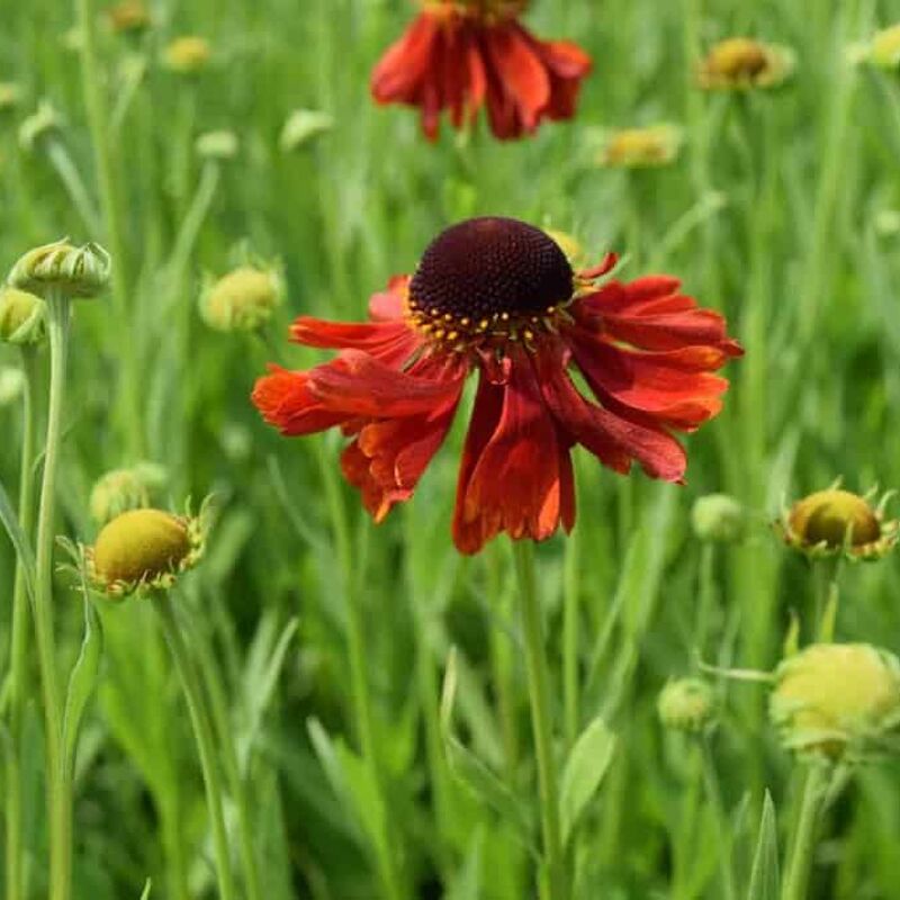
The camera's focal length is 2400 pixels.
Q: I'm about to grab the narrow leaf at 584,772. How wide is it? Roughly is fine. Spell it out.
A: six millimetres
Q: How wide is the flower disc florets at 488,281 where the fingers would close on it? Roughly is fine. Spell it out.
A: twenty-two millimetres
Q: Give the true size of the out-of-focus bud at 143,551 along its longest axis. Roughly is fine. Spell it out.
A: sixteen millimetres
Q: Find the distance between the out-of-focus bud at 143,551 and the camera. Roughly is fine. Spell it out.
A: three hundred sixteen millimetres
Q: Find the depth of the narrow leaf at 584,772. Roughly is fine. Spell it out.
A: three hundred thirty-five millimetres
